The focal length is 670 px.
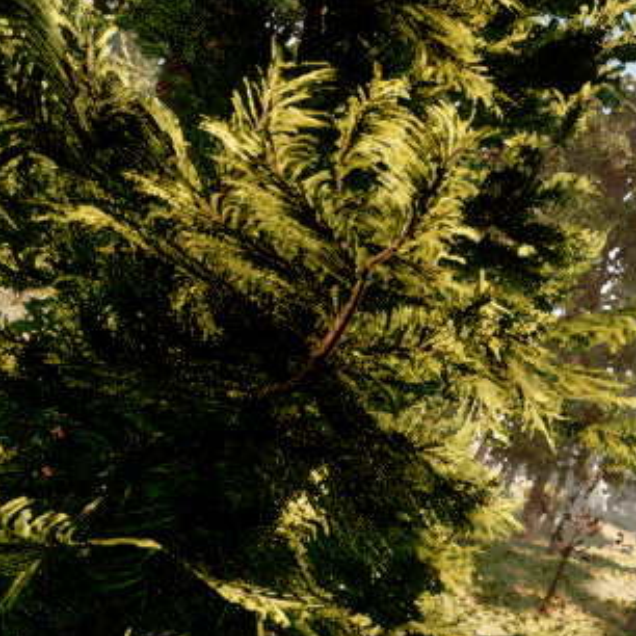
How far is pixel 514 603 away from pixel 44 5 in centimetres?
2554

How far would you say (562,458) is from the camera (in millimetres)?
37927

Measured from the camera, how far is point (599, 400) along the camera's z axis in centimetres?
293

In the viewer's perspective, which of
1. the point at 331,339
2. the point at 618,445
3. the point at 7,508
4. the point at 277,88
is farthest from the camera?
the point at 618,445

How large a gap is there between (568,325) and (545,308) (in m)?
0.79

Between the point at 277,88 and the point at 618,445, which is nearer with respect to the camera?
the point at 277,88

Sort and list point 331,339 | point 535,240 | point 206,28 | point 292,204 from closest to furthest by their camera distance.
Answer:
point 292,204 < point 331,339 < point 206,28 < point 535,240

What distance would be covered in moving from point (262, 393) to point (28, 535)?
835mm

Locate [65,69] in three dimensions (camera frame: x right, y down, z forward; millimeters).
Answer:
(-669, -642, 2077)

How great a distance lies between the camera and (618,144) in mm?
47528

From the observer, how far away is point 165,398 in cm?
220

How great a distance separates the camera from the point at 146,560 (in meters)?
2.08

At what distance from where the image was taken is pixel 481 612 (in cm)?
2207

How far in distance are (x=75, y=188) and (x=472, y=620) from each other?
72.7 feet

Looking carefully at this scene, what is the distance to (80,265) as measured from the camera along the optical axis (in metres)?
2.13

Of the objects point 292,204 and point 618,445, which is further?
point 618,445

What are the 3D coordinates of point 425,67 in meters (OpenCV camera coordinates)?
(0.43, -0.91, 2.72)

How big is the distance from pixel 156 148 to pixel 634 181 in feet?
176

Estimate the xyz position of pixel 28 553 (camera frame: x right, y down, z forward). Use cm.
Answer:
(-64, 54, 149)

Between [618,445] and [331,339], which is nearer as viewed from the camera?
[331,339]

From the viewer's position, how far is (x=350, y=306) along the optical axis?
5.27 ft

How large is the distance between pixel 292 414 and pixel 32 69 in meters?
1.19

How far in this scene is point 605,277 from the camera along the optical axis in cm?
5104
